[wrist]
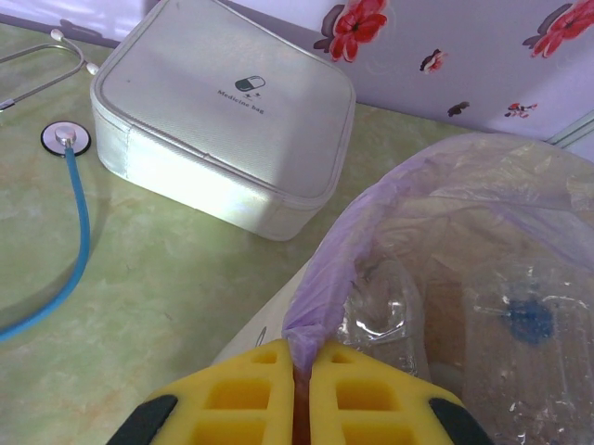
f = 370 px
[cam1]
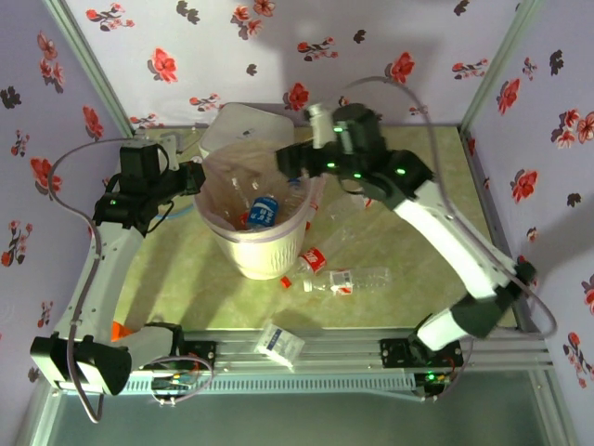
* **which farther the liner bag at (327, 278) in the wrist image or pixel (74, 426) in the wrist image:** Pixel (74, 426) in the wrist image
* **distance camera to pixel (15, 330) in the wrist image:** 30.2 cm
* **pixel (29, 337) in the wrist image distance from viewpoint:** 30.5 cm
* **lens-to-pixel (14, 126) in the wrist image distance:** 37.4 cm
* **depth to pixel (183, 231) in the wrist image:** 39.8 cm
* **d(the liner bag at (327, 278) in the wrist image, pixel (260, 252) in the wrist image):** 33.3 cm
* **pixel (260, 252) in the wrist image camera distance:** 42.4 cm
